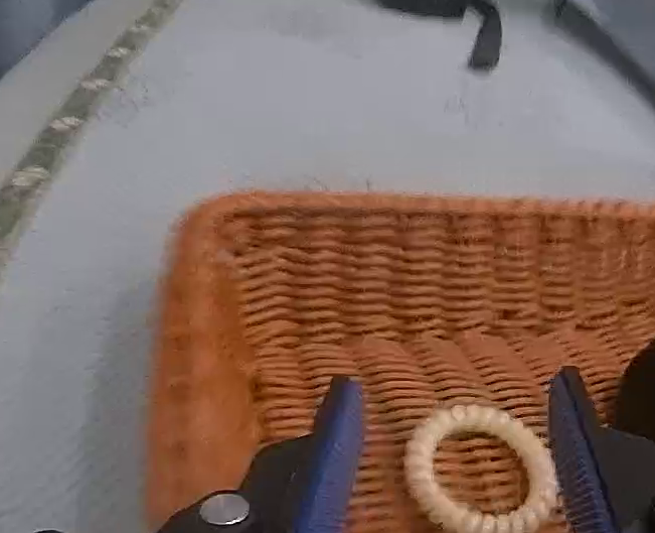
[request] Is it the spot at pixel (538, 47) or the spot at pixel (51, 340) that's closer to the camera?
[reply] spot at pixel (51, 340)
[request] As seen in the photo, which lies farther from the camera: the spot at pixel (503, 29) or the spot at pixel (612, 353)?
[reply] spot at pixel (503, 29)
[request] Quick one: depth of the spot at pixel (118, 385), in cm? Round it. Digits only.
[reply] 26
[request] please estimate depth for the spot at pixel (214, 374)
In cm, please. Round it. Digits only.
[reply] 20
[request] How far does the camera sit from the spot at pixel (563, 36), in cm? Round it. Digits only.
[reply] 85
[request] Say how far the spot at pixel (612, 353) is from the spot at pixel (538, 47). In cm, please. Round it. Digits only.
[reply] 60
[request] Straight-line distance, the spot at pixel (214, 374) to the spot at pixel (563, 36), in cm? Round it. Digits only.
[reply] 85
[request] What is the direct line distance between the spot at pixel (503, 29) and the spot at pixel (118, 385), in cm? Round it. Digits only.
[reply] 74
